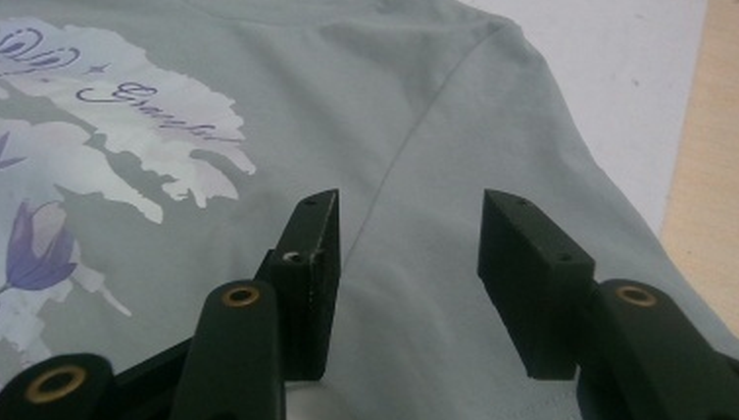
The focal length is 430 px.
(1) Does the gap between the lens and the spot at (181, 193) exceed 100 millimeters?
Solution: yes
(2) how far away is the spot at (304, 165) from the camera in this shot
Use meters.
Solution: 0.184 meters
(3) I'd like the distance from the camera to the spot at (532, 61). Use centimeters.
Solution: 21.2 centimeters
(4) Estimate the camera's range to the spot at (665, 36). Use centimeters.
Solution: 23.6 centimeters
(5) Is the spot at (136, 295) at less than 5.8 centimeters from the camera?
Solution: no
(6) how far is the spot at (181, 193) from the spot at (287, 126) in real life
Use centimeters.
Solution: 5.6 centimeters
